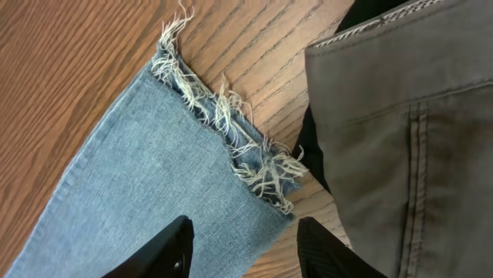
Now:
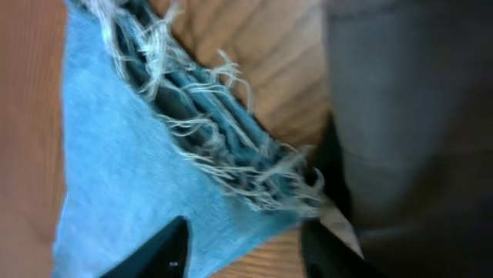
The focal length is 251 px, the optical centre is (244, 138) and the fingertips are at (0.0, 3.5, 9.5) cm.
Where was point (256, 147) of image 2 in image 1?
[256, 147]
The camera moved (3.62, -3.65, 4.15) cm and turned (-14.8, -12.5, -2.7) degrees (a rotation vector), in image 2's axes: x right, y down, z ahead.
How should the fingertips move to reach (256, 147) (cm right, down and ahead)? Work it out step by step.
In image 1: (256, 147)
Lens distortion: small
Without the rotation = (256, 147) rotated by (14.8, 12.5, 2.7) degrees = (315, 82)
Disparity in y = 82 - 147 = -65 px
Pixels from centre = 82 - 138 = -56 px
Depth = (focal length * move down - pixels from centre * move ahead) / disparity = (251 * (-3.65) - (-56) * 4.15) / (-65) = (-916.15 - (-232.4)) / (-65) = -683.75 / (-65) = 10.5 cm
Right of the camera = (x - centre x) * depth / focal length = (256 - 244) * 10.5 / 251 = 0.5 cm
Down from the camera = (y - centre y) * depth / focal length = (147 - 138) * 10.5 / 251 = 0.4 cm
From the fingertips = (right, down, depth) - fingertips = (0.5, 0.4, 10.5) - (0.0, 3.5, 9.5) = (0.5, -3.1, 1.0) cm
If I closed now, would that point be between the fingertips? no
